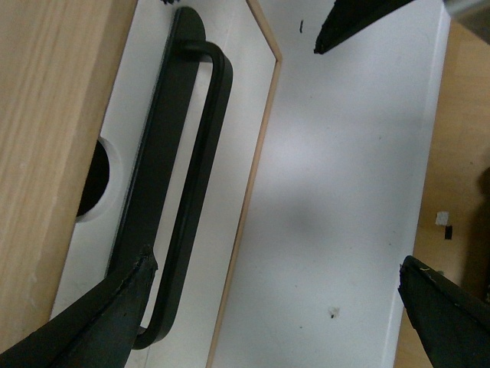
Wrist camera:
Report fingertip-to-black bar handle at <203, 50> range. Around 0.129 metres, I'd say.
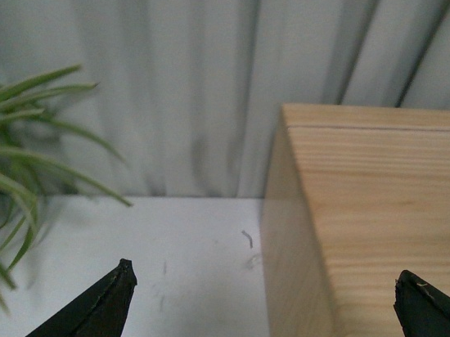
Report fingertip-to-potted plant at <11, 171> range. Around 0.421 metres, I'd say.
